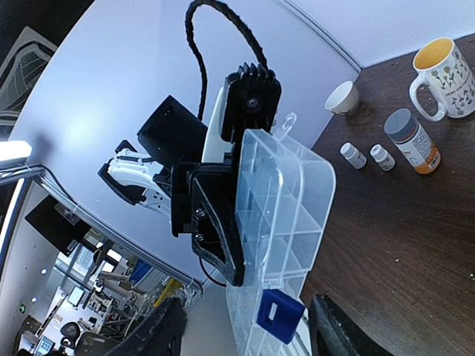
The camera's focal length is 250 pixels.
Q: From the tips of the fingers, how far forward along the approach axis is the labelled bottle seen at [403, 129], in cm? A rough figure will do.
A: 24 centimetres
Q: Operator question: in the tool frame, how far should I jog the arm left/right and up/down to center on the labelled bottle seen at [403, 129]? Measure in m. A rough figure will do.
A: 0.23 metres to the right, 0.03 metres up
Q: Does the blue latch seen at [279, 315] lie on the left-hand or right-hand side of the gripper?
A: right
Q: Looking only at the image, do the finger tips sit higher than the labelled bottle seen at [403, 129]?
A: no
